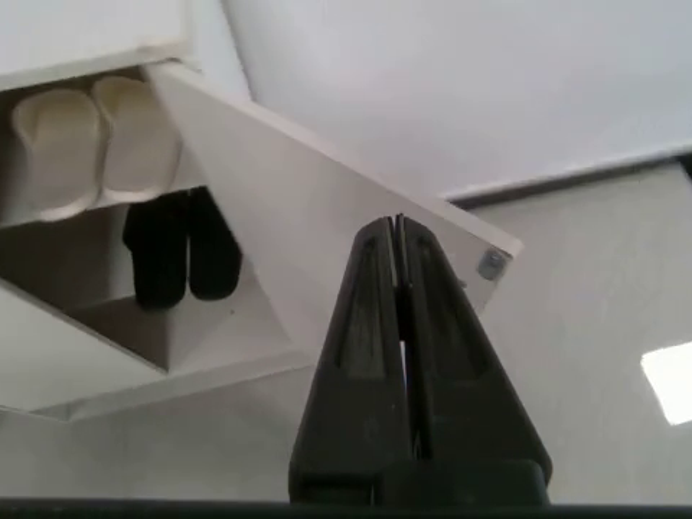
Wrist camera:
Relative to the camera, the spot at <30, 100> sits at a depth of 568 millimetres.
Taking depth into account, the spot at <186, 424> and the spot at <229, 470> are 131 millimetres apart.
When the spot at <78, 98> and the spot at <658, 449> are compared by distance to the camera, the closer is the spot at <78, 98>.
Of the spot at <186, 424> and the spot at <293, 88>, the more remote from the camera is the spot at <186, 424>.
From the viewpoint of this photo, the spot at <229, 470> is 944 millimetres away.
